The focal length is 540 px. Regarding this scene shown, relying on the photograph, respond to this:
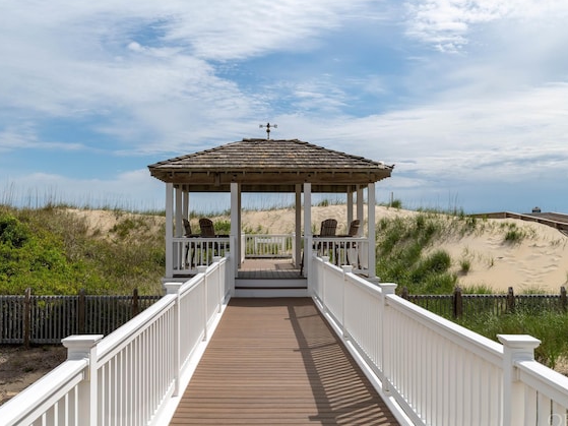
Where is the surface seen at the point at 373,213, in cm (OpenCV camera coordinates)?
(238, 0, 1447)

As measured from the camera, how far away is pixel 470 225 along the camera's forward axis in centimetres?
2522

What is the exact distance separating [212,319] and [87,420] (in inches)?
270

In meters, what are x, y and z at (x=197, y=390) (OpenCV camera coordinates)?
(-0.94, 1.94, 5.91)

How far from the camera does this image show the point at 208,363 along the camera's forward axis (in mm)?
7078

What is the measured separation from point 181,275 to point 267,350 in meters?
6.66

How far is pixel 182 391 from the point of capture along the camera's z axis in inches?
227

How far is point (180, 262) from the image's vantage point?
583 inches

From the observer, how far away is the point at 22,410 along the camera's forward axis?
2.09 m

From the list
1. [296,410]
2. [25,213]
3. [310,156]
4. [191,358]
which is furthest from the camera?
[25,213]

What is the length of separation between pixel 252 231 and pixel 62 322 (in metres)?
17.9

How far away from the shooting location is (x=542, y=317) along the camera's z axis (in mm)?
11159

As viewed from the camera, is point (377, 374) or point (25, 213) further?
point (25, 213)

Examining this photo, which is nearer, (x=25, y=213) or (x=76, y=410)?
(x=76, y=410)

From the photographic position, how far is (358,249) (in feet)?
50.4

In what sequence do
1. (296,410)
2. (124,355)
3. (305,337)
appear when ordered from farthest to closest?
(305,337) → (296,410) → (124,355)

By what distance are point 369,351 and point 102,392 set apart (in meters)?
3.96

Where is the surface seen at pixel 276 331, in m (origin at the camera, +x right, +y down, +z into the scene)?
(-0.12, 2.02, 9.22)

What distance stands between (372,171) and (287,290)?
3764 millimetres

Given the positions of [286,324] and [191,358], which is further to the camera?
[286,324]

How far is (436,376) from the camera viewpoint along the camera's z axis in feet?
13.5

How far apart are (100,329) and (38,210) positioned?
19.2 m

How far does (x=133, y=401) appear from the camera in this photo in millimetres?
4032
